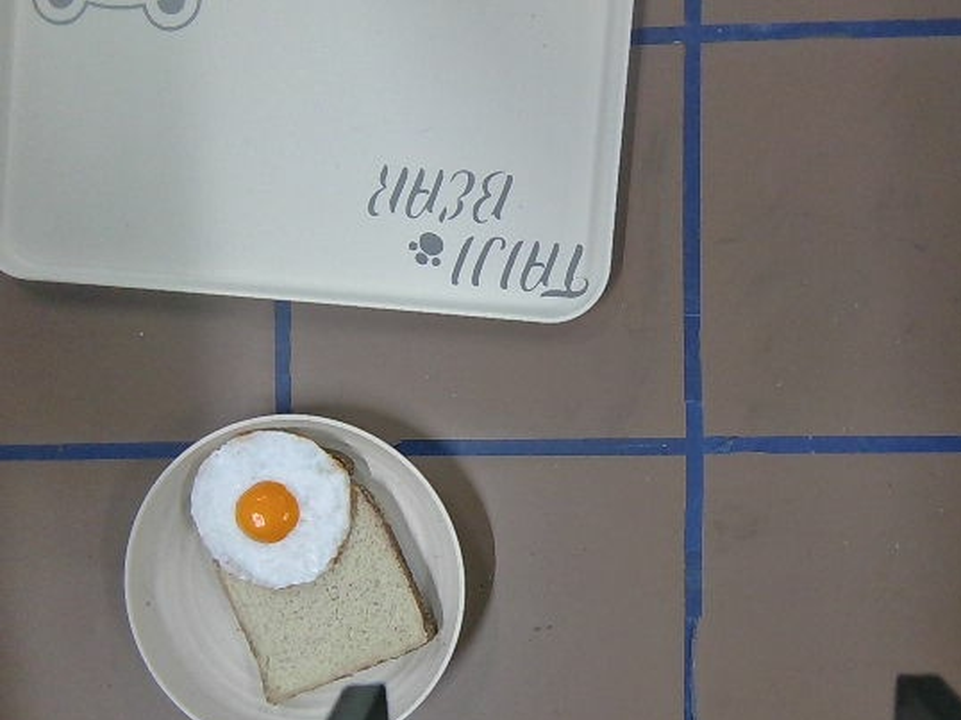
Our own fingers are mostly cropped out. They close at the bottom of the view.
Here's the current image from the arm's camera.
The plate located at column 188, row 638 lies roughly 42.1 centimeters from the fingertips.
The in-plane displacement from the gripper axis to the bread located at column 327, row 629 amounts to 15.6 centimeters to the left and 11.2 centimeters down.
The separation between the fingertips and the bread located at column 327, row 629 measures 36.6 centimeters.
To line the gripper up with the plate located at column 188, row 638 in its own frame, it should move 24.3 centimeters to the left and 12.2 centimeters down.
